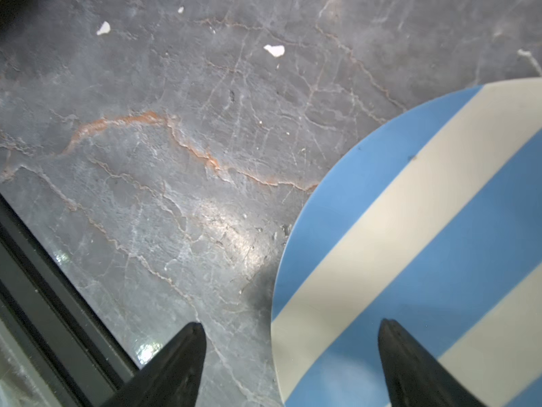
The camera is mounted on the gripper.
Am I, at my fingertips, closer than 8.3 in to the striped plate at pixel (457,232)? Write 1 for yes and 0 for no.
1

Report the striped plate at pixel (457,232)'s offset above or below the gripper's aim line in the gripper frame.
up 1.2 in

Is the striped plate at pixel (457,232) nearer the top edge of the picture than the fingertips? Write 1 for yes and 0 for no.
1

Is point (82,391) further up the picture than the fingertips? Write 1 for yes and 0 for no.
0

